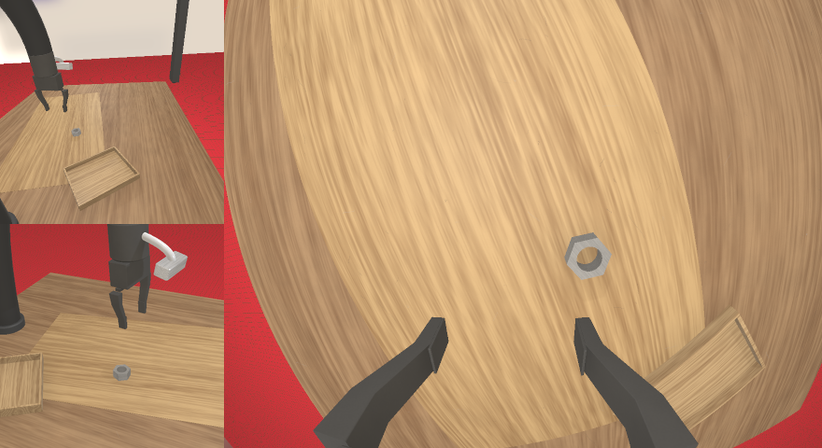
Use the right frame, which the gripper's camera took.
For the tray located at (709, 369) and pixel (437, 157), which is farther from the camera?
Farther: the tray located at (709, 369)
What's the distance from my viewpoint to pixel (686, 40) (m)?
Approximately 0.198m.
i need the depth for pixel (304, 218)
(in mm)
The depth is 239mm.
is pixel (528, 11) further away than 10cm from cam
Yep
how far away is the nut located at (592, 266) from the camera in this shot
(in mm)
234mm from the camera.
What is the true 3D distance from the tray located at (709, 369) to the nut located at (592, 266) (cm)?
Close to 21.9cm.
